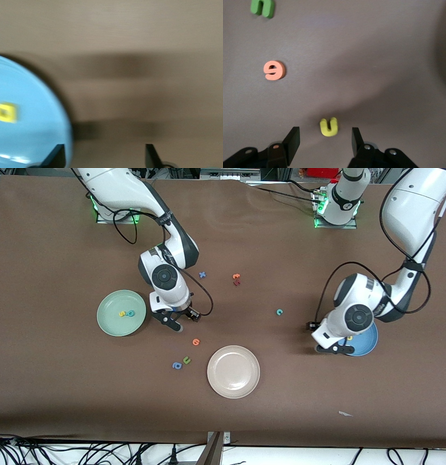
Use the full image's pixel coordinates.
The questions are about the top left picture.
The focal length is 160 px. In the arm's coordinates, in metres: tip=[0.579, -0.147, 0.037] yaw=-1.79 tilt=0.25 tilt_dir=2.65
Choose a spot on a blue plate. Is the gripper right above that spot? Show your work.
Blue plate: at (24, 132)
Spot straight below the gripper: (109, 125)
Gap right in the image: about -0.115 m
Gap up in the image: about -0.008 m
Image right, in the arm's axes = (cos(yaw), sin(yaw)) = (cos(-1.79), sin(-1.79)) = (-0.217, -0.976)
Image up, in the arm's axes = (-sin(yaw), cos(yaw)) = (0.976, -0.217)
Move = gap right * image right + gap up * image up = -0.115 * (-0.217, -0.976) + (-0.008) * (0.976, -0.217) = (0.017, 0.114) m
Target = tip + move = (0.579, -0.147) + (0.017, 0.114) = (0.596, -0.033) m
Length of the move = sqrt(0.017^2 + 0.114^2) = 0.115 m
Lined up (within 0.02 m)? 0.115 >= 0.02, so no
